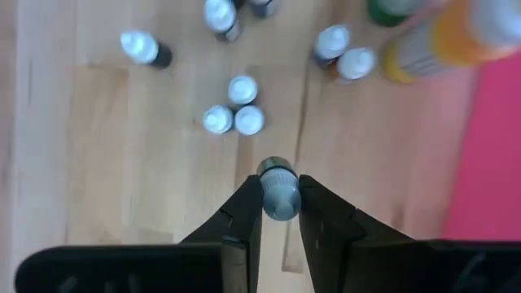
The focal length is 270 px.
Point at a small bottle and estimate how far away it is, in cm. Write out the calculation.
Location: (147, 51)
Edge pixels: (142, 63), (149, 33)
Size in the image = √((149 - 142)² + (63 - 33)²) = 31 px
Physical size ≈ 1.9 cm
Depth = focal length × physical size / size in the image = 270 × 1.9 / 31 = 16.5 cm
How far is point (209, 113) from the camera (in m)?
0.155
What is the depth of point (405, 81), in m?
0.183
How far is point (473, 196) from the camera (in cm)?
19.5
